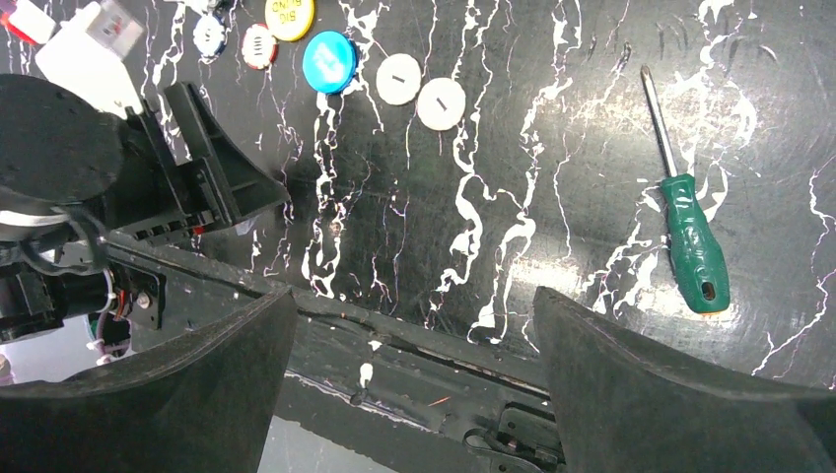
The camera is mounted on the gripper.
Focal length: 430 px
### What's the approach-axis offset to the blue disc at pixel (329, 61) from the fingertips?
26.7 cm

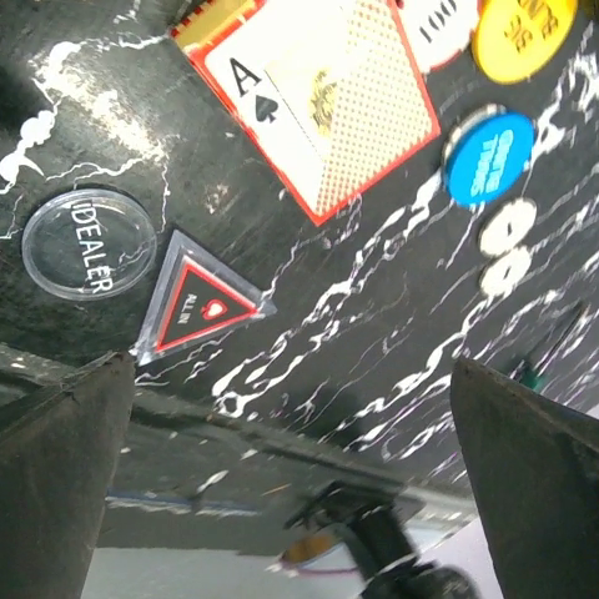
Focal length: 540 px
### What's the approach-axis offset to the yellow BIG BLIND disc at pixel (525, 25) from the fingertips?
15.2 cm

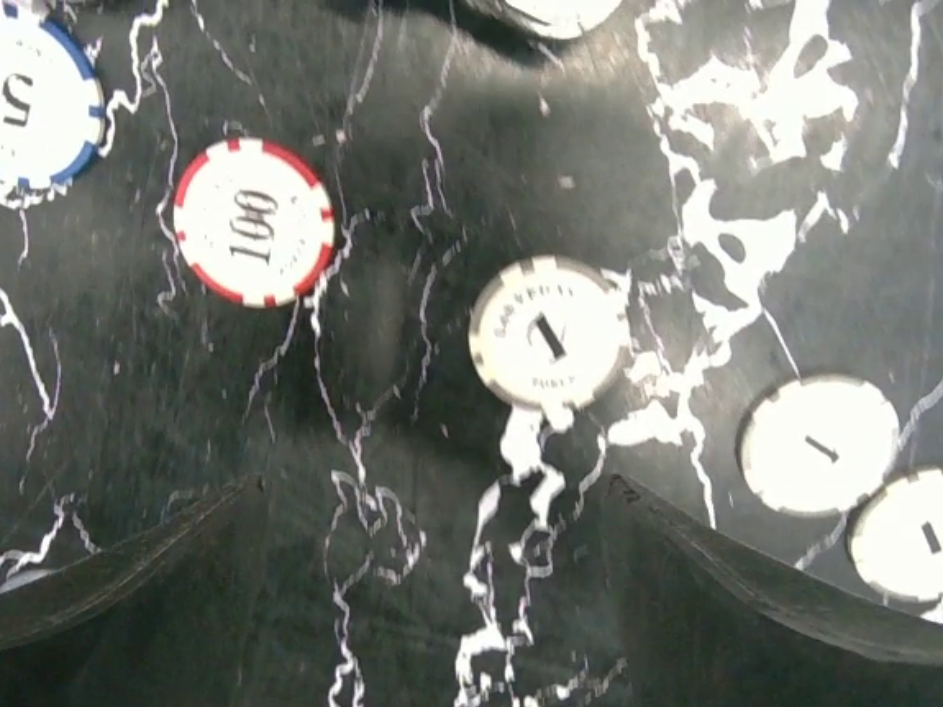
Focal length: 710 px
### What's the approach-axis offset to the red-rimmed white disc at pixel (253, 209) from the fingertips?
6.6 cm

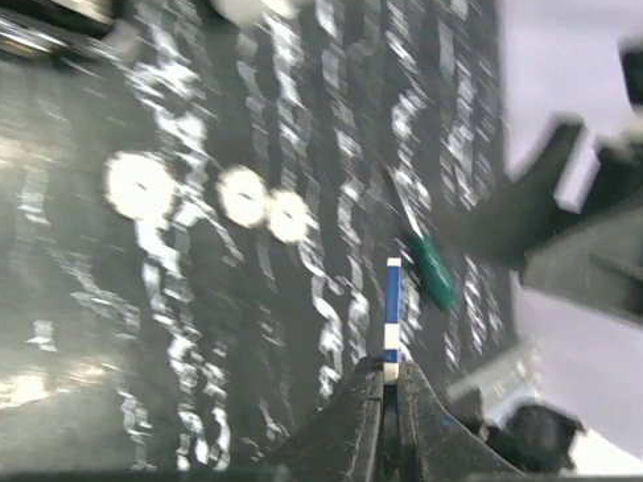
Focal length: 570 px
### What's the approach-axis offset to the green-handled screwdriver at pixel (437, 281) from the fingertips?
30.3 cm

